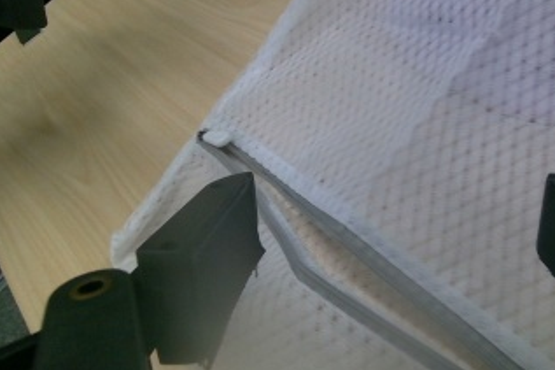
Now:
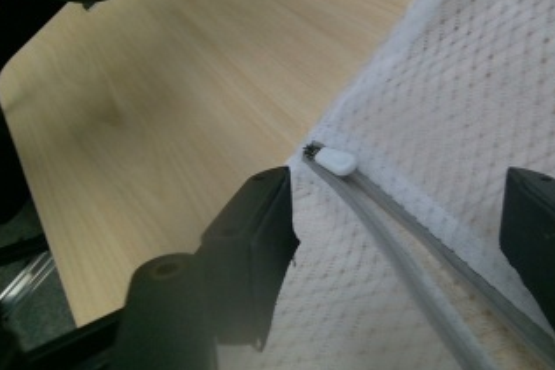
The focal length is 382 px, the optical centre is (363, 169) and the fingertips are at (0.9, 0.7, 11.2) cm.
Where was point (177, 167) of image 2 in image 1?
[102, 160]
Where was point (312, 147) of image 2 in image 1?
[202, 131]
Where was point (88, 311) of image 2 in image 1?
[27, 288]
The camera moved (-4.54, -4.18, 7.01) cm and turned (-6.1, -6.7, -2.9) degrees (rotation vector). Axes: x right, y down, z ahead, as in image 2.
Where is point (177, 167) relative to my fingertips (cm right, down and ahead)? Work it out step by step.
In image 1: (102, 160)
Lens distortion: small
With the camera's turn undone = (102, 160) rotated by (6.1, 6.7, 2.9) degrees = (163, 110)
Parallax in y = 110 − 167 = -57 px
Pixels from centre = 110 − 169 = -59 px
Depth = (focal length × move down − pixels from centre × move ahead) / parallax = (382 × (-4.18) − (-59) × 7.01) / (-57) = (-1596.76 − (-413.59)) / (-57) = -1183.17 / (-57) = 20.8 cm
Right of the camera = (x − centre x) × depth / focal length = (177 − 363) × 20.8 / 382 = -10.1 cm
Down from the camera = (y − centre y) × depth / focal length = (167 − 169) × 20.8 / 382 = -0.1 cm
Offset = (right, down, depth) − fingertips = (-10.1, -0.1, 20.8) − (0.9, 0.7, 11.2) = (-11.0, -0.8, 9.6) cm
Would the fingertips close on that exact spot? no
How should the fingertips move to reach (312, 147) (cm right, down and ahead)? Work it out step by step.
In image 1: (202, 131)
Lens distortion: small
With the camera's turn undone = (202, 131) rotated by (6.1, 6.7, 2.9) degrees = (253, 85)
Parallax in y = 85 − 147 = -62 px
Pixels from centre = 85 − 169 = -84 px
Depth = (focal length × move down − pixels from centre × move ahead) / parallax = (382 × (-4.18) − (-84) × 7.01) / (-62) = (-1596.76 − (-588.84)) / (-62) = -1007.92 / (-62) = 16.3 cm
Right of the camera = (x − centre x) × depth / focal length = (312 − 363) × 16.3 / 382 = -2.2 cm
Down from the camera = (y − centre y) × depth / focal length = (147 − 169) × 16.3 / 382 = -0.9 cm
Offset = (right, down, depth) − fingertips = (-2.2, -0.9, 16.3) − (0.9, 0.7, 11.2) = (-3.1, -1.6, 5.1) cm
Would the fingertips close on that exact spot? no
